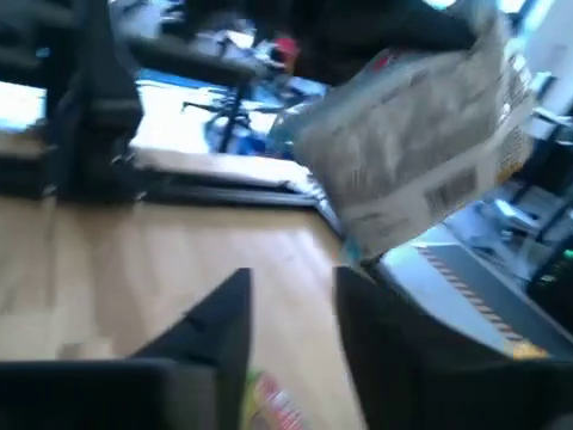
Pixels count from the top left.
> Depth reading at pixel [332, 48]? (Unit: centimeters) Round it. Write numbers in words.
twenty-four centimetres
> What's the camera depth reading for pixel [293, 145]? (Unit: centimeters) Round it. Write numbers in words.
twenty-three centimetres
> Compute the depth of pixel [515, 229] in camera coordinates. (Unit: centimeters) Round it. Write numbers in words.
three hundred forty-four centimetres
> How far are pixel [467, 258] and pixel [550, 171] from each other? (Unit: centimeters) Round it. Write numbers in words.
one hundred fifty-six centimetres
